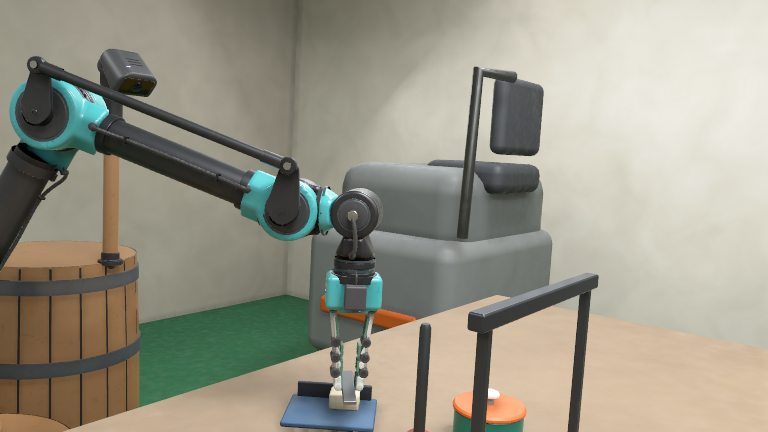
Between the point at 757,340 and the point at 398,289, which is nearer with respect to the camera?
the point at 398,289

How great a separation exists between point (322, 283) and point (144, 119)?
2.08 m

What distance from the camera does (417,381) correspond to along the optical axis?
0.76 m

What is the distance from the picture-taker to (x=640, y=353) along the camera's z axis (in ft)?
4.98

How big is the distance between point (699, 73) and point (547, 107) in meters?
0.88

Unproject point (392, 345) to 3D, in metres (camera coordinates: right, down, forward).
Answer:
(0.020, 0.298, 1.476)

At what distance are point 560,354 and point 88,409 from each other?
1052 mm

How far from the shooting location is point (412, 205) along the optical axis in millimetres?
2838

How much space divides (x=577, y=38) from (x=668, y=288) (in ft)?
5.16

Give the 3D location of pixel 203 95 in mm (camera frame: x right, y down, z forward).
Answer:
(-1311, -875, 4662)

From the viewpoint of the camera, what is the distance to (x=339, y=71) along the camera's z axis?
16.596 feet

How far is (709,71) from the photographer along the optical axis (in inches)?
136.45

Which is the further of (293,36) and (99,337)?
(293,36)

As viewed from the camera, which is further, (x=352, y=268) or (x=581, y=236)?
(x=581, y=236)

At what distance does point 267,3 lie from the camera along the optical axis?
16.546 ft

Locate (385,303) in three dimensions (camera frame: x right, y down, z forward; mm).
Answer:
(7, 382, 2799)

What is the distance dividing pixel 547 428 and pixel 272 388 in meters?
0.49

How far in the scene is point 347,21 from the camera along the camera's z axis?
16.350ft

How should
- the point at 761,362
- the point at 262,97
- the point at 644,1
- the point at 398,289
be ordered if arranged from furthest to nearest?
the point at 262,97 > the point at 644,1 > the point at 398,289 > the point at 761,362

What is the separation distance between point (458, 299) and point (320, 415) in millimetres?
1676

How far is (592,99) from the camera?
12.655 ft

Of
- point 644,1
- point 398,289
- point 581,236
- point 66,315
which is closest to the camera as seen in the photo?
point 66,315

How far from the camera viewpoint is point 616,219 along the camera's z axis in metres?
3.81
